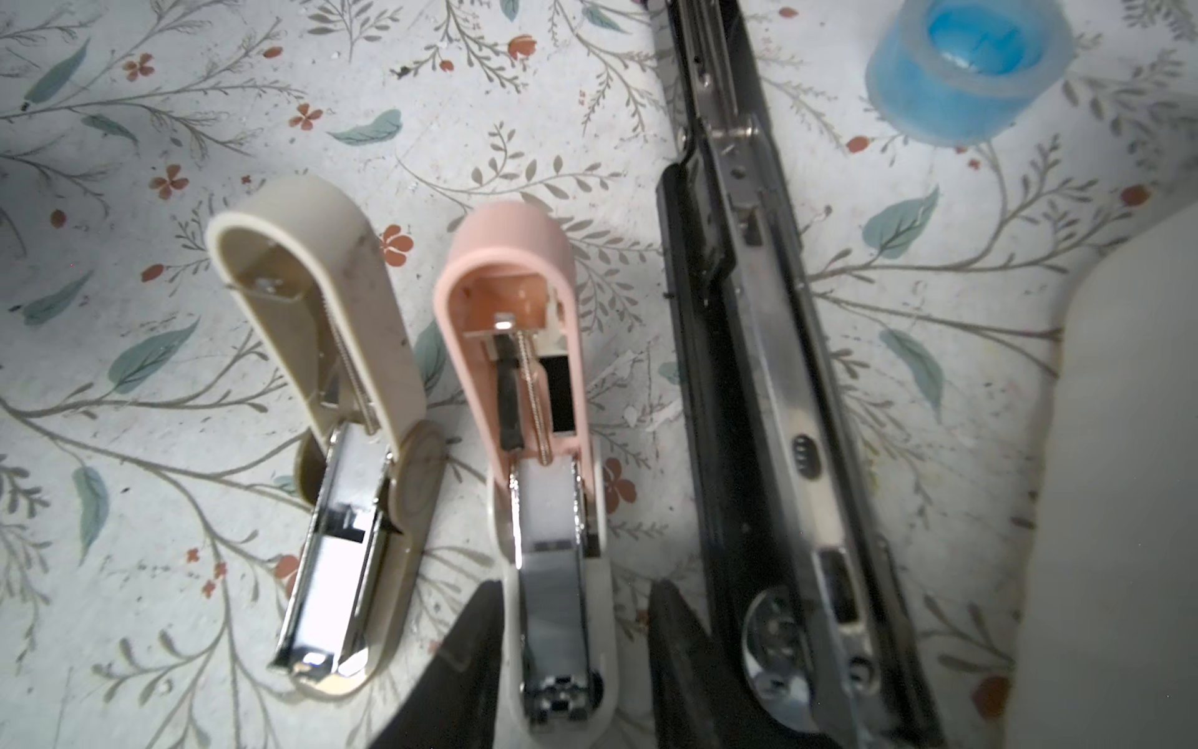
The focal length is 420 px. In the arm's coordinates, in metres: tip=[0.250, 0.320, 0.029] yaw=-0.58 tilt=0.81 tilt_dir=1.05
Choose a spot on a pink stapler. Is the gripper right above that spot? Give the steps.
Pink stapler: pixel (551, 584)
Going straight down, the gripper lands at: (572, 604)
Gap right in the image ≈ -0.004 m
Gap up in the image ≈ 0.004 m
Image right, in the arm's axes = (cos(yaw), sin(yaw)) = (cos(-0.58), sin(-0.58)) = (0.836, -0.548)
Image up, in the arm's axes = (-sin(yaw), cos(yaw)) = (0.548, 0.836)
Move = gap right · image right + gap up · image up = -0.004 · (0.836, -0.548) + 0.004 · (0.548, 0.836) = (-0.001, 0.006) m
New position = tip + move = (0.250, 0.320) + (-0.001, 0.006) = (0.249, 0.326) m
Length of the move = √((-0.001)² + 0.006²) = 0.006 m
Lined up (within 0.02 m)? 0.006 < 0.02, so yes
